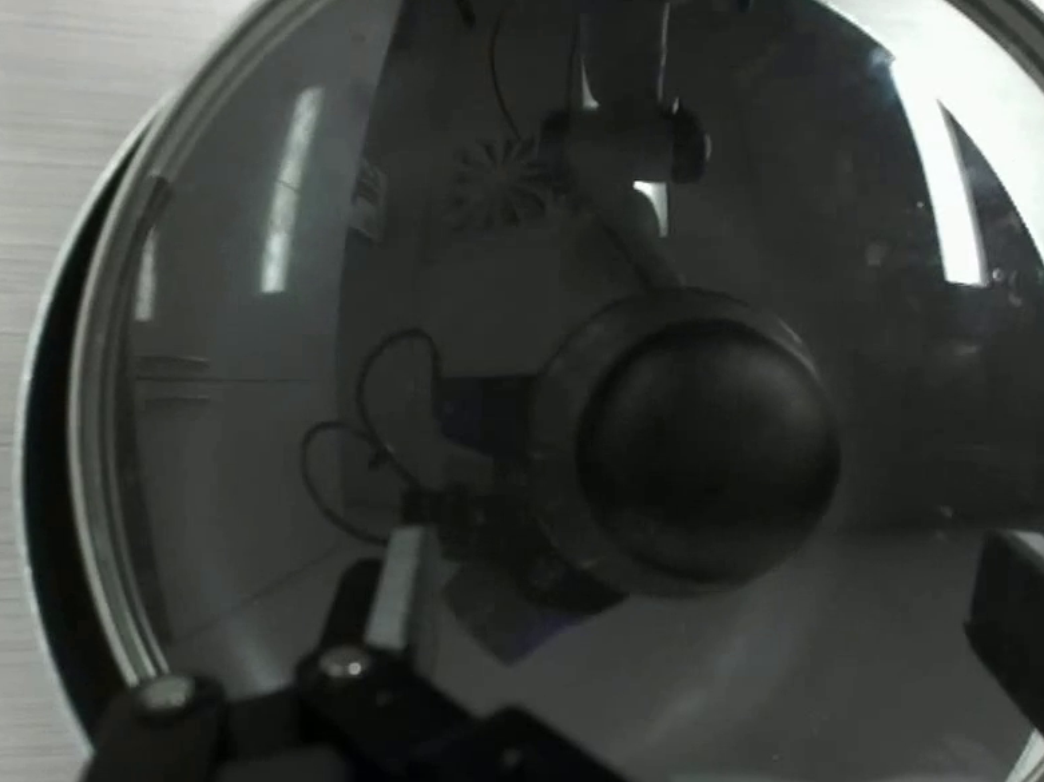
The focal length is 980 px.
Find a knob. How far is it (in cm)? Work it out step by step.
Position in the image: (709, 453)
Opposite edges: (621, 541), (797, 366)
Apparent size = sqrt((797 - 621)**2 + (541 - 366)**2) = 248 px
Actual size ~ 4.6 cm
Distance from the camera = focal length * actual size / apparent size = 980 * 4.6 / 248 = 18.2 cm
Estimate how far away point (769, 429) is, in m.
0.179
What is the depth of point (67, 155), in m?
0.305
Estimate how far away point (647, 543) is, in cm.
18.0
